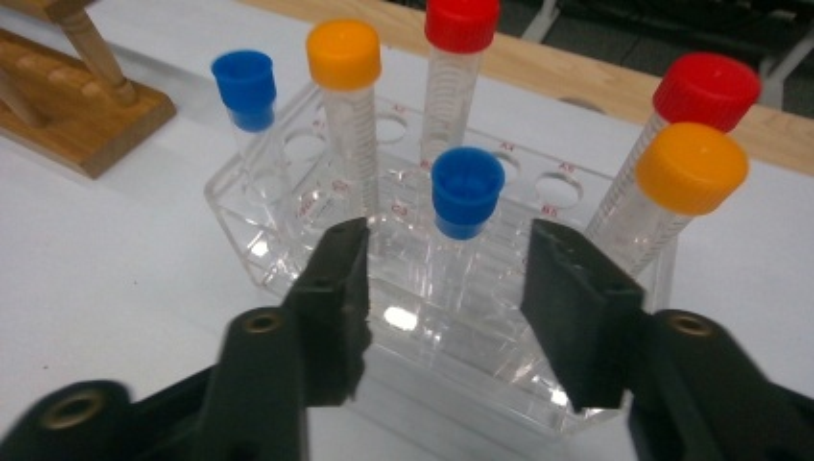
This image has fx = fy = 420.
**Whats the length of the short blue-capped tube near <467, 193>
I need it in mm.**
22 millimeters

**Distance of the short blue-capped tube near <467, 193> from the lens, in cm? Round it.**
9 centimeters

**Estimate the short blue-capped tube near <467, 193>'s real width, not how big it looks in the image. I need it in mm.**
15 millimeters

